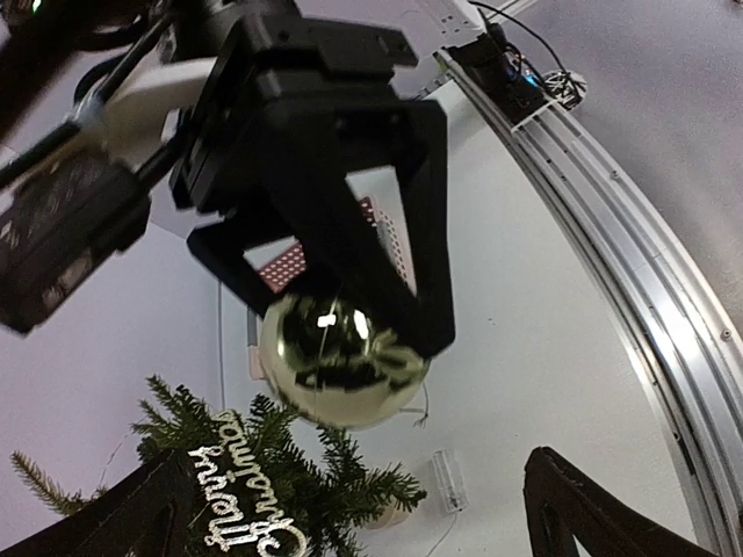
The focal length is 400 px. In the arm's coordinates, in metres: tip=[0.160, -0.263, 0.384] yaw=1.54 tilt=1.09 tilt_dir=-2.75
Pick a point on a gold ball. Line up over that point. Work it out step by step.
Gold ball: pixel (341, 368)
Where the gripper would land: (578, 453)
Error right in the image ~ -0.010 m
Error up in the image ~ 0.033 m
Image right, in the arm's axes = (cos(yaw), sin(yaw)) = (cos(1.54), sin(1.54)) = (0.031, 1.000)
Image up, in the arm's axes = (-sin(yaw), cos(yaw)) = (-1.000, 0.031)
Move = error right * image right + error up * image up = -0.010 * (0.031, 1.000) + 0.033 * (-1.000, 0.031) = (-0.033, -0.009) m
New position = tip + move = (0.160, -0.263) + (-0.033, -0.009) = (0.127, -0.272) m
Length of the move = sqrt((-0.033)**2 + (-0.009)**2) = 0.034 m
Lined up before the move (within 0.02 m)? 0.034 >= 0.02, so no
